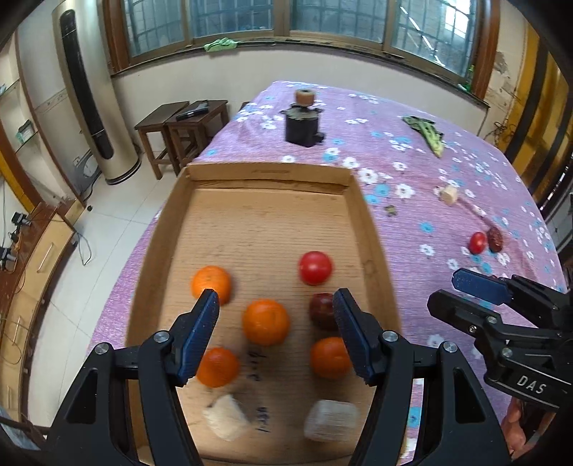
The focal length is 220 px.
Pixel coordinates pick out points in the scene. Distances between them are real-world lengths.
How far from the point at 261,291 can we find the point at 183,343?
0.122 metres

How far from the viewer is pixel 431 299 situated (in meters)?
0.107

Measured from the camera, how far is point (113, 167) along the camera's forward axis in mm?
1374

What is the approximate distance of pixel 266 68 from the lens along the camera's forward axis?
1036 millimetres

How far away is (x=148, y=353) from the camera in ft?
0.204

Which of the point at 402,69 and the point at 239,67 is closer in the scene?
the point at 402,69

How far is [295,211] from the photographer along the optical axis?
251mm

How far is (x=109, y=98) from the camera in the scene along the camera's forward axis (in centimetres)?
104.5

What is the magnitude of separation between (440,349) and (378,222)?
210 millimetres

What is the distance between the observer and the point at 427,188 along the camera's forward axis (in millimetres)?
289

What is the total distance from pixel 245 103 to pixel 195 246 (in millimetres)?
1350

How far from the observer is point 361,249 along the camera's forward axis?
21.8cm

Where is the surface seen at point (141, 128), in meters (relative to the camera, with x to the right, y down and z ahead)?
(-0.851, -0.678, 1.090)

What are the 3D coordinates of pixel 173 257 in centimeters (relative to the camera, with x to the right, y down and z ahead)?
(-10.4, 2.3, 20.7)

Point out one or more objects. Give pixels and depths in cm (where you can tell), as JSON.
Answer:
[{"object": "small tomato", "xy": [478, 243]}, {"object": "shallow cardboard tray", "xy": [272, 179], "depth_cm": 26.2}, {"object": "wooden spool", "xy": [305, 98], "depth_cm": 29.4}, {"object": "green leafy vegetable", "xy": [427, 134], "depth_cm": 38.6}, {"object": "red tomato", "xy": [315, 268], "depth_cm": 18.2}, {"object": "dark red date", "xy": [322, 309], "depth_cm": 15.8}]

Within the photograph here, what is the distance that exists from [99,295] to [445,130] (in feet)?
5.607

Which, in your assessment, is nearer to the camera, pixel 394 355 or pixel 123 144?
pixel 394 355

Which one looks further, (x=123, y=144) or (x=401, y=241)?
(x=123, y=144)
